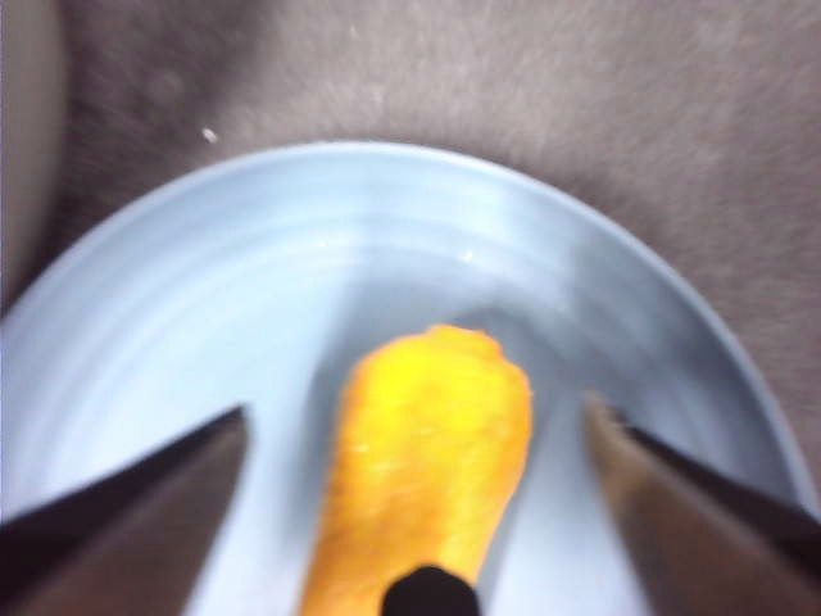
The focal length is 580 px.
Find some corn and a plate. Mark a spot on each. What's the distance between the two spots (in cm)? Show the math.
Corn: pixel (430, 474), depth ≈ 11.0 cm
Plate: pixel (321, 256), depth ≈ 15.0 cm
Offset across the image ≈ 5.3 cm
Depth offset = 15.0 - 11.0 = 4.0 cm
Distance = sqrt(offset across the image^2 + depth offset^2) = sqrt(5.3^2 + 4.0^2) = 6.6 cm
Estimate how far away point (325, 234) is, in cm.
14.8
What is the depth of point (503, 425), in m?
0.114
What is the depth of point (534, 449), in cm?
14.1
